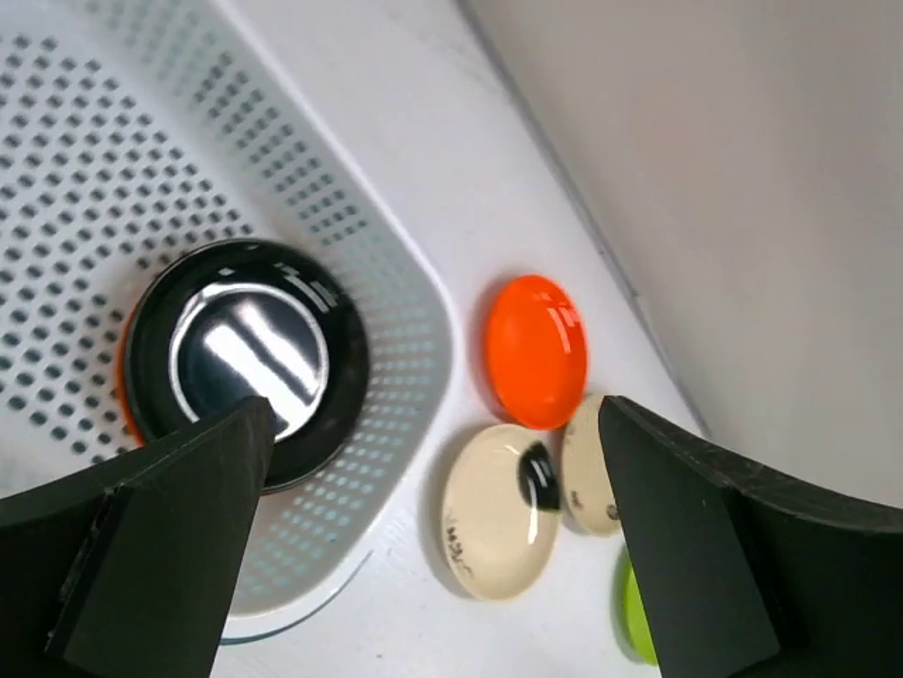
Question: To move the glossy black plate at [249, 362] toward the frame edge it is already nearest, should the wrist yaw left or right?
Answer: right

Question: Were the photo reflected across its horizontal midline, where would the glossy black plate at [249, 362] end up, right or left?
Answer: left

